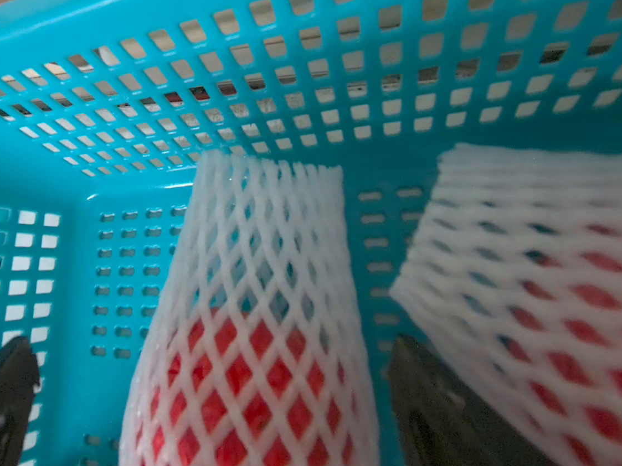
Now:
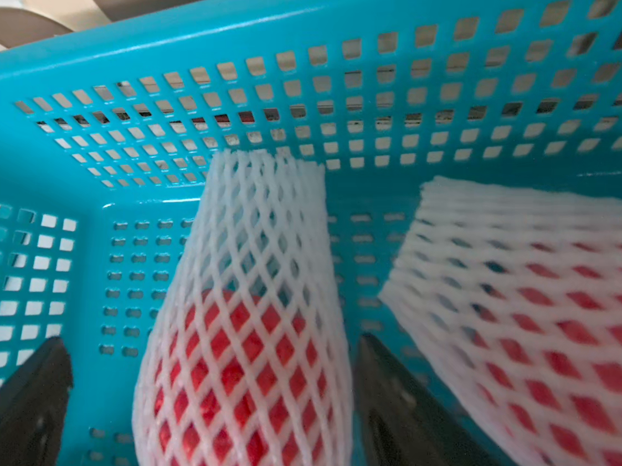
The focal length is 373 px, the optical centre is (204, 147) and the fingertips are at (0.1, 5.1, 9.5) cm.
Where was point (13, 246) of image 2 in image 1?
out of view
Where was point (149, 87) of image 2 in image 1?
[106, 59]
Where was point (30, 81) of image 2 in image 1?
out of view
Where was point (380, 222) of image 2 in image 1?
[393, 199]
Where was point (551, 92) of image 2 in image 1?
[607, 27]
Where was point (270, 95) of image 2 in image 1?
[249, 58]
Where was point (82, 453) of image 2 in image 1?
[77, 460]
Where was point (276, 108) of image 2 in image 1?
[259, 74]
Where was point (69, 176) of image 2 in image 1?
[43, 168]
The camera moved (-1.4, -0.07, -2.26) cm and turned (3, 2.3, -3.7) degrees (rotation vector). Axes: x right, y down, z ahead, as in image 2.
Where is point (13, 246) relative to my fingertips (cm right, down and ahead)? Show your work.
Match in image 1: out of view, so can't triangulate
Estimated depth: about 18.8 cm
Right of the camera: about -9.7 cm
Down from the camera: about 4.7 cm
Offset = (right, down, depth) - fingertips = (-9.7, 4.7, 18.8) - (0.1, 5.1, 9.5) = (-9.8, -0.4, 9.3) cm
Between the fingers? no
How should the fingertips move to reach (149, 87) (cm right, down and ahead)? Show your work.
Match in image 1: (106, 59)
Lens distortion: small
With the camera's turn undone = (106, 59) rotated by (-3, -2.3, 3.7) degrees = (96, 72)
Parallax in x = 96 - 149 = -53 px
Pixels from centre = 96 - 204 = -108 px
Depth = (focal length * move right - pixels from centre * move ahead) / parallax = (373 * (-1.4) - (-108) * (-2.26)) / (-53) = (-522.2 - 244.08) / (-53) = -766.28 / (-53) = 14.5 cm
Right of the camera = (x - centre x) * depth / focal length = (149 - 204) * 14.5 / 373 = -2.1 cm
Down from the camera = (y - centre y) * depth / focal length = (87 - 147) * 14.5 / 373 = -2.3 cm
Offset = (right, down, depth) - fingertips = (-2.1, -2.3, 14.5) - (0.1, 5.1, 9.5) = (-2.2, -7.4, 5.0) cm
Between the fingers? no
